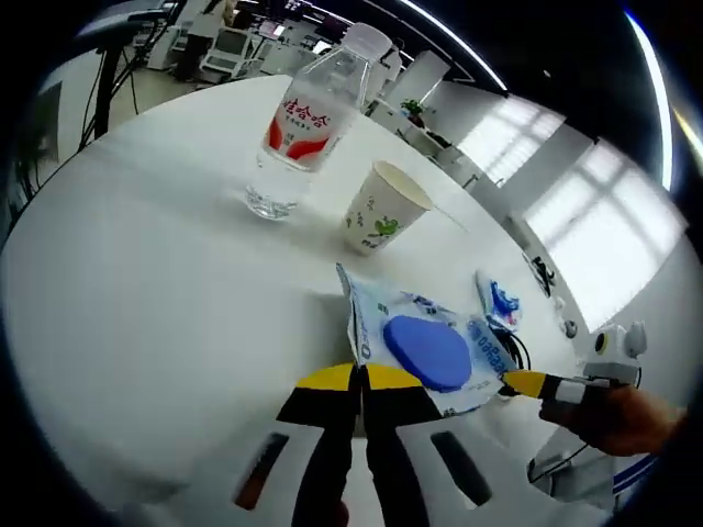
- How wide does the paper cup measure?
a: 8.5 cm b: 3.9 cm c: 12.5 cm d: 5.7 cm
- d: 5.7 cm
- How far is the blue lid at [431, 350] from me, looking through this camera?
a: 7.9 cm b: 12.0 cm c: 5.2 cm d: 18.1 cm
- d: 18.1 cm
